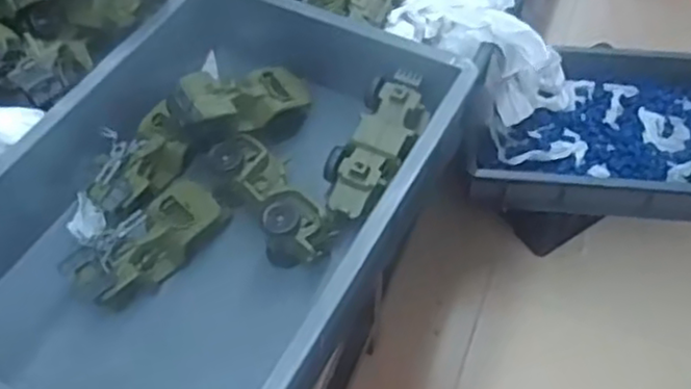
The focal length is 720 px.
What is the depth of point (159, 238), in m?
0.80
